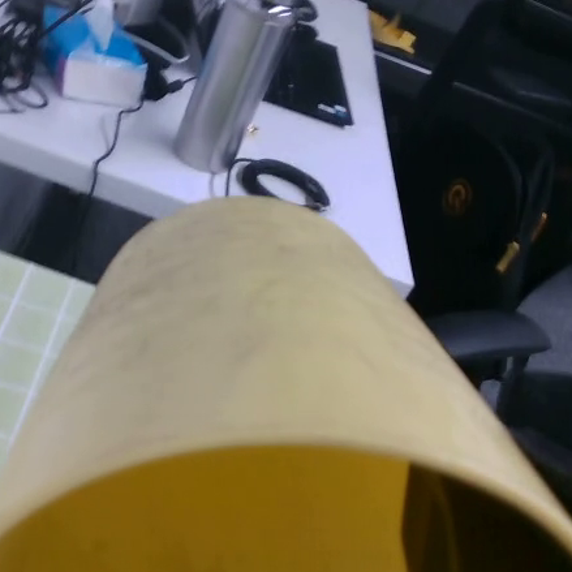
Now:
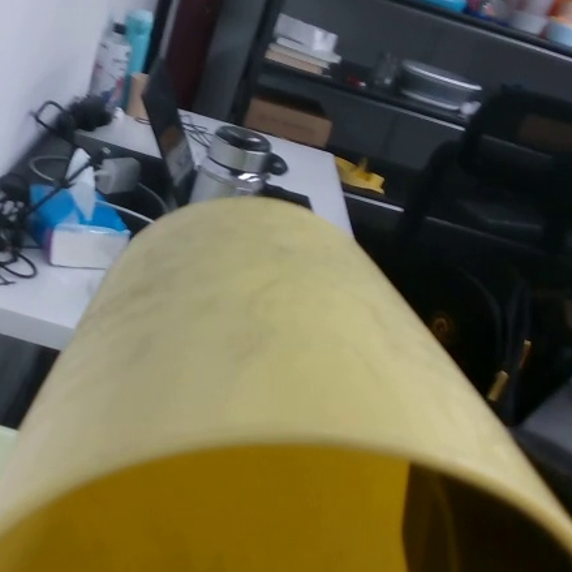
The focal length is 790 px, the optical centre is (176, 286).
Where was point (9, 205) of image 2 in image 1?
[21, 27]
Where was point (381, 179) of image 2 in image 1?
[412, 37]
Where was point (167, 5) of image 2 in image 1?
out of view
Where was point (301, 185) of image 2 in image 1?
[330, 36]
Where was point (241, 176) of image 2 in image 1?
[272, 10]
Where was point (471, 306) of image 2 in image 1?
[492, 175]
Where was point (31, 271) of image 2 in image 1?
[42, 101]
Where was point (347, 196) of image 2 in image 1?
[377, 54]
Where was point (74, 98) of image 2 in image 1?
out of view
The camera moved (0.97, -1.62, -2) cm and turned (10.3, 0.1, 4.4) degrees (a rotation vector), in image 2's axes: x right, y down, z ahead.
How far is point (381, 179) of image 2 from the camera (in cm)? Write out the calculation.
In image 1: (412, 37)
Lens distortion: small
With the camera's turn undone = (412, 37) rotated by (-10.3, -0.1, -4.4) degrees = (387, 170)
Disparity in y = 170 - 179 = -9 px, too small to triangulate
Estimated depth: about 220.6 cm
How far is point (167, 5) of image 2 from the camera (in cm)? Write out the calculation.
In image 1: out of view, so can't triangulate
Estimated depth: about 225.8 cm
